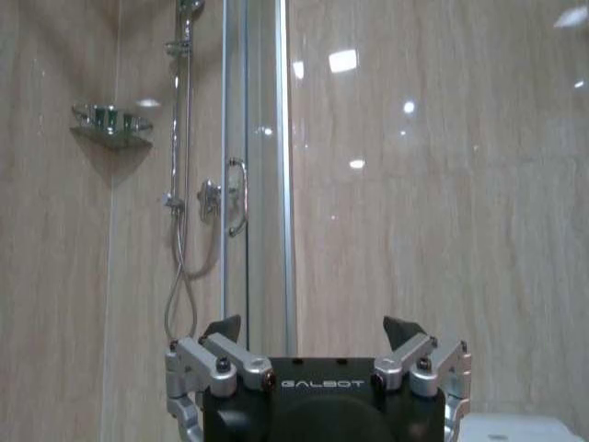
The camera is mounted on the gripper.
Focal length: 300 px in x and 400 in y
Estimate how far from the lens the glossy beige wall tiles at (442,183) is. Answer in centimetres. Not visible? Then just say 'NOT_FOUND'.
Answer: 102.5 centimeters
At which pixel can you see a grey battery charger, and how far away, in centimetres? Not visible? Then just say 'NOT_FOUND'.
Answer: NOT_FOUND
